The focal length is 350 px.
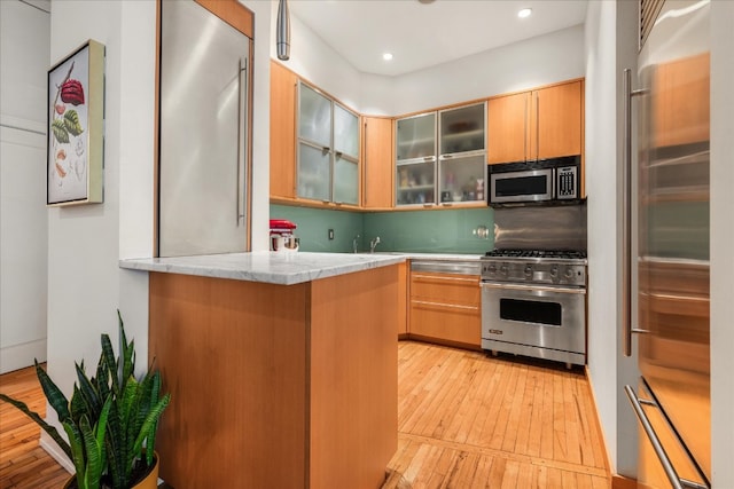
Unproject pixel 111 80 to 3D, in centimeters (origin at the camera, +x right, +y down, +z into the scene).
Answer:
(-108, -70, 146)

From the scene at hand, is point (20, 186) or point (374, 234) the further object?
point (374, 234)

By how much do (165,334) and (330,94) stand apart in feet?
9.17

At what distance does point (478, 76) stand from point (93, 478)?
4.12 m

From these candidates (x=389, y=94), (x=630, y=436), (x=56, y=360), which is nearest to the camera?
(x=630, y=436)

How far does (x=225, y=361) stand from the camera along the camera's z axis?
1.23 m

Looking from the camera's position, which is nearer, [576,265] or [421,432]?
[421,432]

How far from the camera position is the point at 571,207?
3359mm

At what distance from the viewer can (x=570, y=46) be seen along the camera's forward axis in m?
3.19

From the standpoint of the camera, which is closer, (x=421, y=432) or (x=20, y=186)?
(x=421, y=432)

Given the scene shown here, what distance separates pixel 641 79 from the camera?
1205 mm

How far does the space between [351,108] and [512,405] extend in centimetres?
319

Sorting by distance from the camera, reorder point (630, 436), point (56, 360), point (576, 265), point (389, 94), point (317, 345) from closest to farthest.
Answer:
1. point (317, 345)
2. point (630, 436)
3. point (56, 360)
4. point (576, 265)
5. point (389, 94)

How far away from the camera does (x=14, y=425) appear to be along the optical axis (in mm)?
1989

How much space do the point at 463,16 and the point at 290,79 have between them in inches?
63.3

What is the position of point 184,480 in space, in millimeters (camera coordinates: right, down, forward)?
(-729, 942, 1376)

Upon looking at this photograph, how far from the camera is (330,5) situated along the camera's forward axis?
285cm

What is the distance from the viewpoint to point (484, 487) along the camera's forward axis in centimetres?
152

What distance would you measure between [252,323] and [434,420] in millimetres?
1454

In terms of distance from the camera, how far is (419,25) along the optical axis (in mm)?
3146

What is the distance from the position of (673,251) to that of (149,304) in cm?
182

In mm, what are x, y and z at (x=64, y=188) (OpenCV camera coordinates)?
(-1410, -262, 1610)

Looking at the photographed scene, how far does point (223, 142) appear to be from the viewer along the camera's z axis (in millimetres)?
1886
